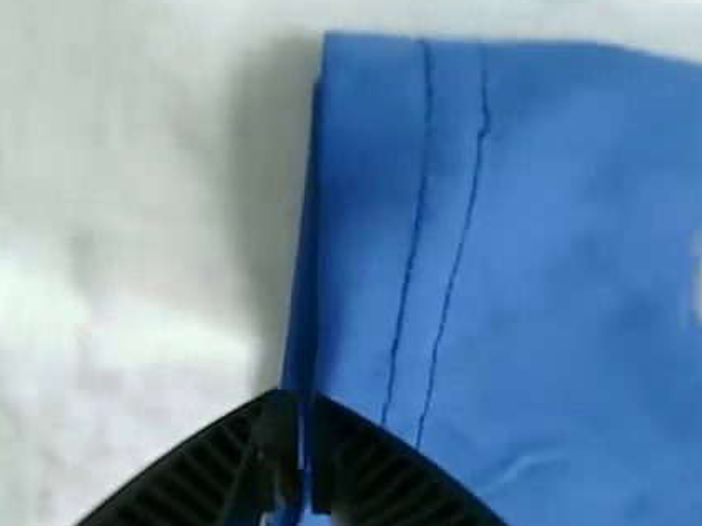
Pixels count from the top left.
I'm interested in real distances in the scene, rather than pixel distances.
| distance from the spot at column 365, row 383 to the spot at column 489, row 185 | 42 millimeters |
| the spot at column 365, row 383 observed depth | 134 millimeters |
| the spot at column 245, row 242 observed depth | 126 millimeters |
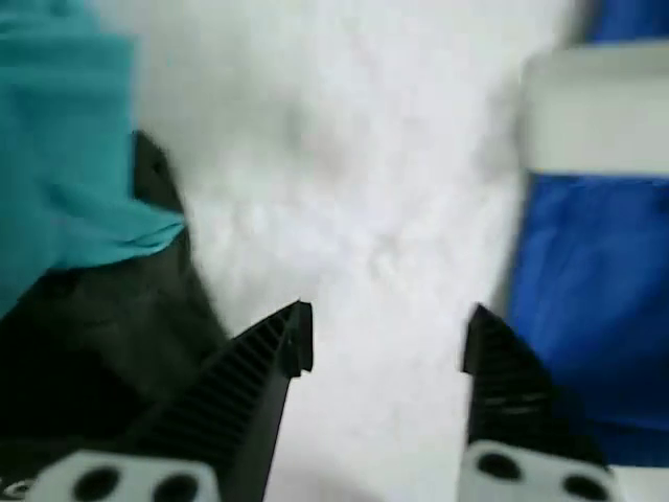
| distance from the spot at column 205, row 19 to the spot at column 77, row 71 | 38 millimeters |
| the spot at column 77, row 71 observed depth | 109 millimeters |
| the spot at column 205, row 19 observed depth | 130 millimeters |
